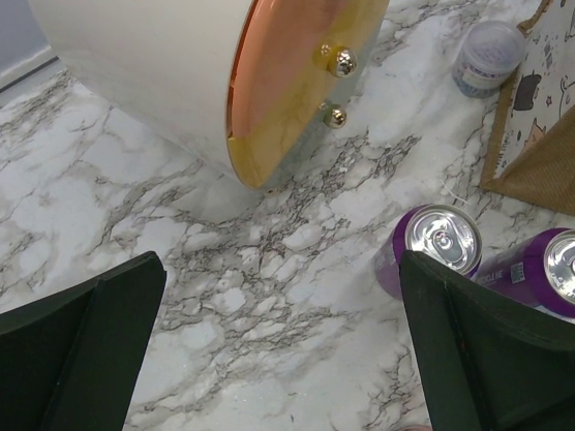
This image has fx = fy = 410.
the point at column 544, row 405 observed depth (cm) = 6.3
the point at column 137, row 30–the point at column 126, row 277 distance (cm) = 17.0
measured depth of the point at column 68, row 198 (cm) = 43.1
3D dist the point at column 68, row 198 to the point at column 76, row 158 (cm) = 4.6
the point at column 137, row 30 camera distance (cm) = 23.1
distant one of the point at column 126, row 277, the point at column 76, row 158 = point at column 76, row 158
deeper of the point at column 99, row 66 and the point at column 264, row 52 = point at column 99, row 66
